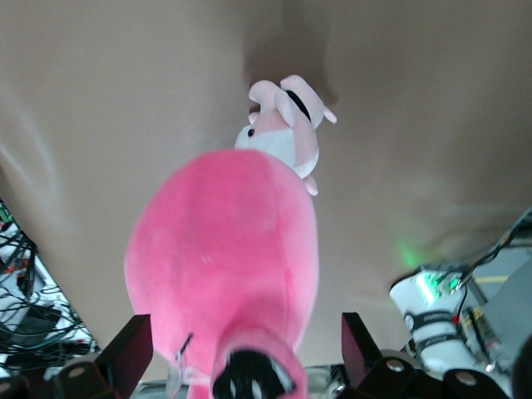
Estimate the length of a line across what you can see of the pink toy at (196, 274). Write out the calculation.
True size ≈ 12.1 cm
Endpoints: (125, 274), (317, 274)
Size in the image = 317 - 125 = 192 px
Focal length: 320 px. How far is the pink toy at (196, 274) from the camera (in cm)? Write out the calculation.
Distance from the camera = focal length · true size / size in the image = 320 · 12.1 / 192 = 20.2 cm
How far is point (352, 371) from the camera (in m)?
0.127
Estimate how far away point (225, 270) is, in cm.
18.1
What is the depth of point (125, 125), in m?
0.530
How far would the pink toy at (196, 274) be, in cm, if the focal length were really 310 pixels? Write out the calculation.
Distance from the camera = focal length · true size / size in the image = 310 · 12.1 / 192 = 19.5 cm
